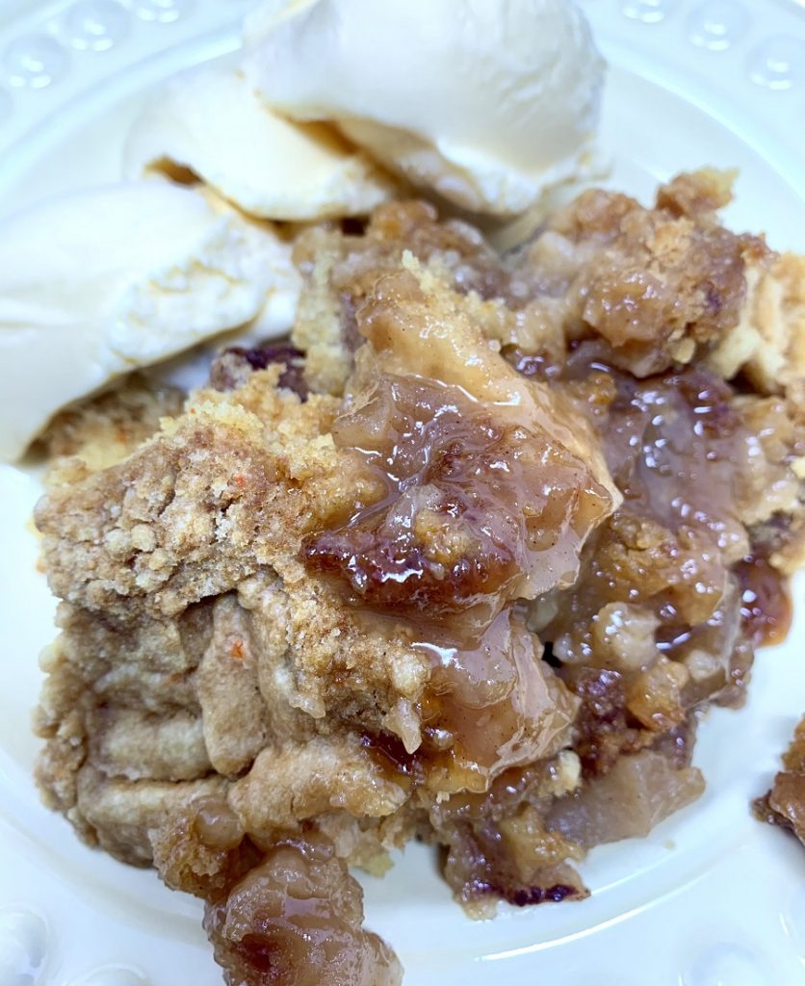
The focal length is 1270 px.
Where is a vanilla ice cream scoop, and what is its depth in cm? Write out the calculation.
Position in the image: (252, 151)
Edge pixels: (142, 112), (389, 196)
Span in the image = √((389 - 142)² + (196 - 112)²) = 261 px
Physical span ≈ 4.4 cm
Distance = focal length × physical span / span in the image = 1270 × 4.4 / 261 = 21.4 cm
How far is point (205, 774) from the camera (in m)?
0.177
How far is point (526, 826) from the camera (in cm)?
18.4
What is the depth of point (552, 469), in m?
0.163
